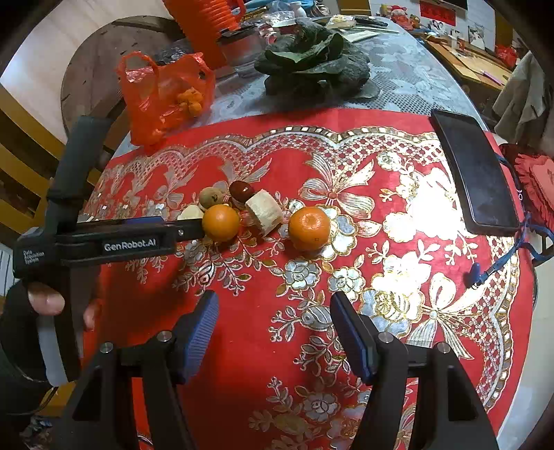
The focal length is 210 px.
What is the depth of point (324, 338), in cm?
14.1
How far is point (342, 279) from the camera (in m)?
0.153
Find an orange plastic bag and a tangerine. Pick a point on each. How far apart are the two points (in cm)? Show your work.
Orange plastic bag: pixel (151, 89), depth ≈ 22.3 cm
Tangerine: pixel (308, 224), depth ≈ 15.1 cm
Gap across the image ≈ 30.1 cm
Depth gap = 22.3 - 15.1 = 7.2 cm
Distance = sqrt(gap across the image^2 + depth gap^2) = sqrt(30.1^2 + 7.2^2) = 30.9 cm
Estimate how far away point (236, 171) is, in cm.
23.2
